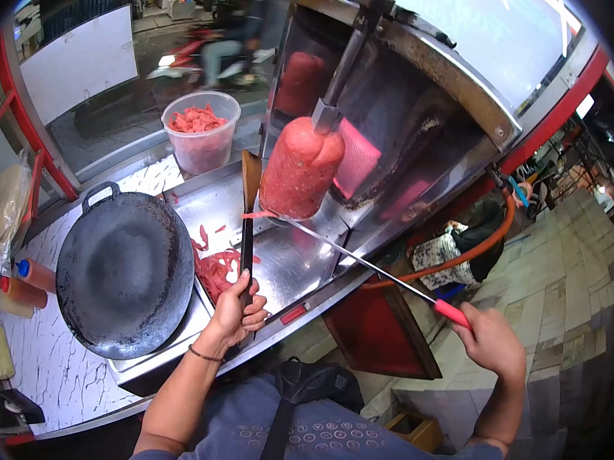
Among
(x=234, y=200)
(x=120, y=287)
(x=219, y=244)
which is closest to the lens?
(x=120, y=287)

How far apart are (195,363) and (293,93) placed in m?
0.63

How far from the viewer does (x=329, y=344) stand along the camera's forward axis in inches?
56.20

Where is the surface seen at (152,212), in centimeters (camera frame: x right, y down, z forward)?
(-31.2, -3.9, 40.4)

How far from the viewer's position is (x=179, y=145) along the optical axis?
0.54 metres

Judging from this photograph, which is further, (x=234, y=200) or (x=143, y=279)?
(x=234, y=200)

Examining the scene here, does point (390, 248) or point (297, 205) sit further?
point (390, 248)

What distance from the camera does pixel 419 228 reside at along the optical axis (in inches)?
23.39

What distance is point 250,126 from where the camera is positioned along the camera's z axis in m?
0.77

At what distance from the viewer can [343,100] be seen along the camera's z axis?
422 mm

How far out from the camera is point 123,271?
34.9 cm

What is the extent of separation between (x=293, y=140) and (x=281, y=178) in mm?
76

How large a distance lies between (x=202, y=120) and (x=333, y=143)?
415 mm

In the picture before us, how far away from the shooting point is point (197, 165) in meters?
0.61

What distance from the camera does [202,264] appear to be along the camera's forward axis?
1.657 ft

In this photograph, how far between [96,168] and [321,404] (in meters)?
0.94

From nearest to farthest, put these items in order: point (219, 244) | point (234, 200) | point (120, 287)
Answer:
point (120, 287) → point (219, 244) → point (234, 200)

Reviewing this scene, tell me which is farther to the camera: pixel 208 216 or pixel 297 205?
pixel 208 216

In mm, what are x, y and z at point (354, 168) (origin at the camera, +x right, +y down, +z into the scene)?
(102, -131, 489)

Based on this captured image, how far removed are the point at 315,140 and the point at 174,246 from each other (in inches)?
12.32

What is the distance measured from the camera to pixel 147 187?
0.58 m

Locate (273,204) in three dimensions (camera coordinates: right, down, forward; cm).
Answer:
(-6.2, -4.8, 43.8)

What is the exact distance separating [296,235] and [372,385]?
150.8cm
